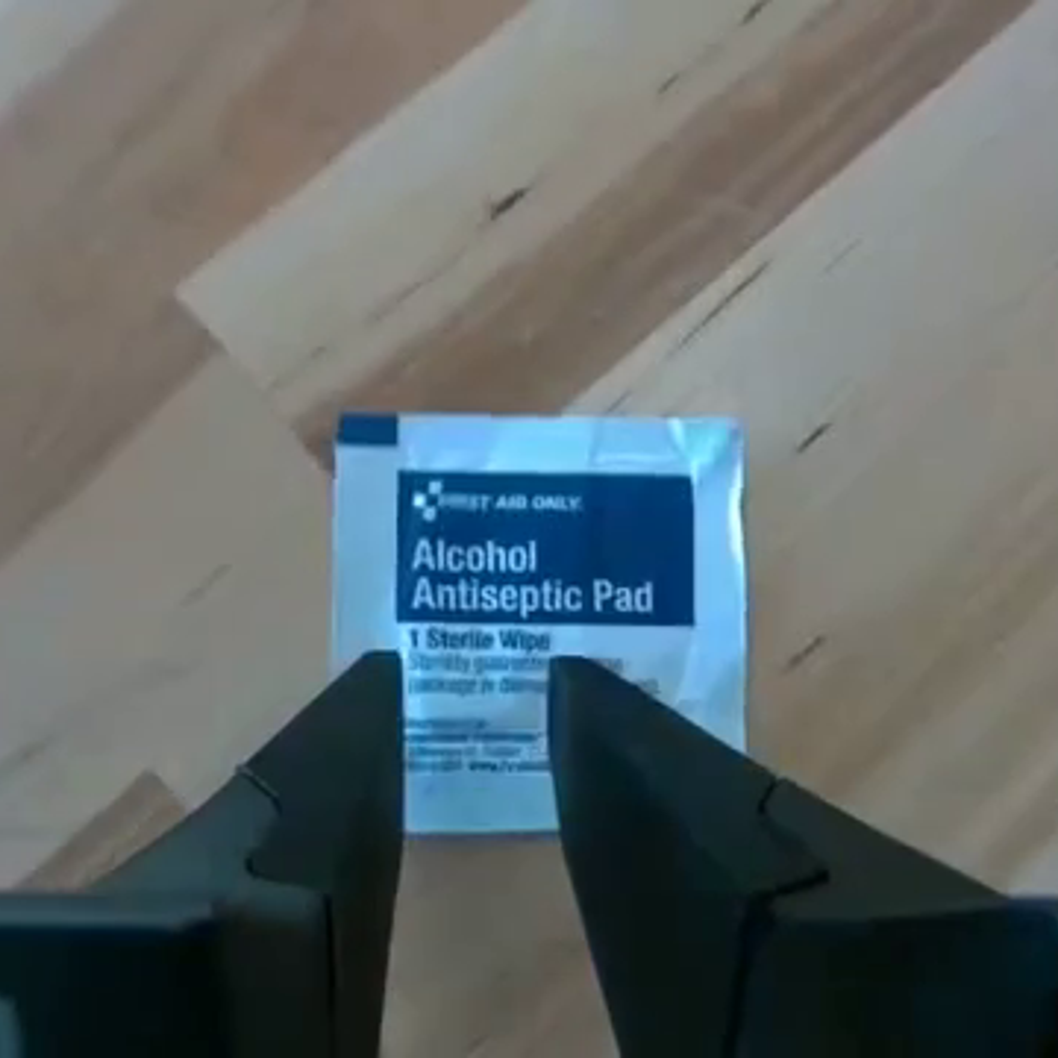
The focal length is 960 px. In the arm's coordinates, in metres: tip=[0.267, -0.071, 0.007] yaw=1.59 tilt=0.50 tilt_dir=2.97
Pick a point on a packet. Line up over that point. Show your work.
Packet: pixel (536, 533)
Spot straight below the gripper: (480, 702)
Gap right in the picture ~ 0.007 m
Gap up in the picture ~ 0.022 m
Picture right, in the arm's axes = (cos(yaw), sin(yaw)) = (cos(1.59), sin(1.59)) = (-0.019, 1.000)
Picture up, in the arm's axes = (-sin(yaw), cos(yaw)) = (-1.000, -0.019)
Move = gap right * picture right + gap up * picture up = 0.007 * (-0.019, 1.000) + 0.022 * (-1.000, -0.019) = (-0.022, 0.007) m
Goal = tip + move = (0.267, -0.071) + (-0.022, 0.007) = (0.245, -0.064) m
Distance to move = sqrt((-0.022)**2 + 0.007**2) = 0.023 m
Lined up before moving (within 0.02 m)? 0.023 >= 0.02, so no
